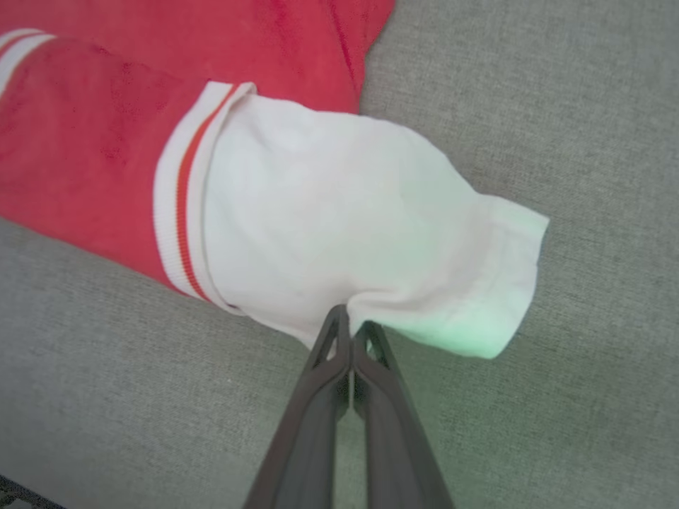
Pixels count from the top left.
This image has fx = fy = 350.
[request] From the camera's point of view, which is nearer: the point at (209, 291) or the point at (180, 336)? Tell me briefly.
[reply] The point at (209, 291) is closest.
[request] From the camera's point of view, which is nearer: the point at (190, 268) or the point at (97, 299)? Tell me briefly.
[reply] The point at (190, 268) is closest.
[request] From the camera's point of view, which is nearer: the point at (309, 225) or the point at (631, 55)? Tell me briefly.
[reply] The point at (309, 225) is closest.
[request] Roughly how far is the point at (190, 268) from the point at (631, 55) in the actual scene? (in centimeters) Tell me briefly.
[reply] They're about 20 cm apart.
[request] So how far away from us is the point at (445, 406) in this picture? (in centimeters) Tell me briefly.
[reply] Looks like 13 cm.
